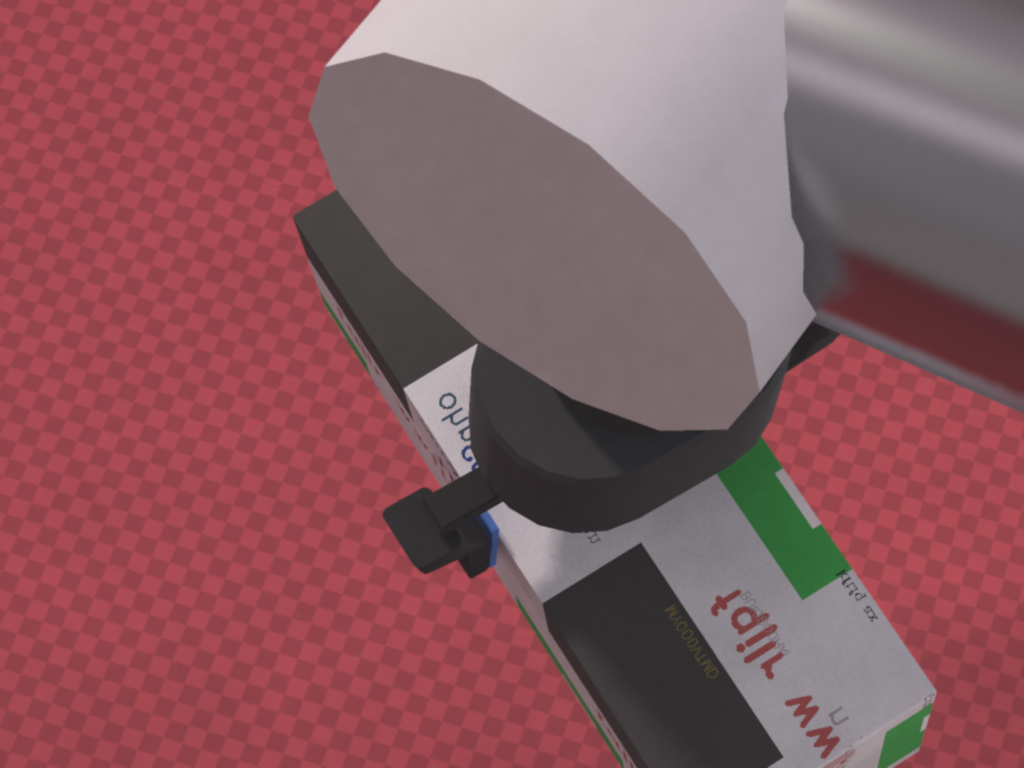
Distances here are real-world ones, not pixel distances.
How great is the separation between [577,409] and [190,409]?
116.9cm

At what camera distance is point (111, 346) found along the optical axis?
1.87 meters

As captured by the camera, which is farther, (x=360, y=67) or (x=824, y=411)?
(x=824, y=411)

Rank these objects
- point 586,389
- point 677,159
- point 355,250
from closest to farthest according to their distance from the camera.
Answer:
point 677,159
point 586,389
point 355,250

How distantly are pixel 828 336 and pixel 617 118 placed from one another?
0.26 metres

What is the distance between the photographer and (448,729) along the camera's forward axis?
1762mm

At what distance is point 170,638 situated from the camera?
70.36 inches

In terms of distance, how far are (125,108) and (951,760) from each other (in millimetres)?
669

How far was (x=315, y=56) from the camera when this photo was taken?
1968mm

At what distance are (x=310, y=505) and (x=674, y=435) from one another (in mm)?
1129

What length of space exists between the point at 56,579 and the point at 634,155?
4.367 ft

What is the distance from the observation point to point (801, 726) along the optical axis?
2.440ft

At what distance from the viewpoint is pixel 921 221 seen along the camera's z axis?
518 millimetres

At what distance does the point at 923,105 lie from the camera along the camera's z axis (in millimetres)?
517

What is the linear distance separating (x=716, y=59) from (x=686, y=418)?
8.1 centimetres

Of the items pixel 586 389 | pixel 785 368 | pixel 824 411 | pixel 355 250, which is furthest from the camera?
pixel 824 411

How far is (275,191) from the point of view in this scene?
6.308ft

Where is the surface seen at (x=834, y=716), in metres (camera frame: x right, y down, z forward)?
(0.079, 0.082, 0.744)

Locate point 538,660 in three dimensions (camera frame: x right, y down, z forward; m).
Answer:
(0.016, 0.162, 1.781)

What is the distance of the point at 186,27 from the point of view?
6.488ft

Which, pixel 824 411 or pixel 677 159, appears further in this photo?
pixel 824 411

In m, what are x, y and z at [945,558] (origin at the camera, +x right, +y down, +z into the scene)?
(0.259, 0.104, 1.811)
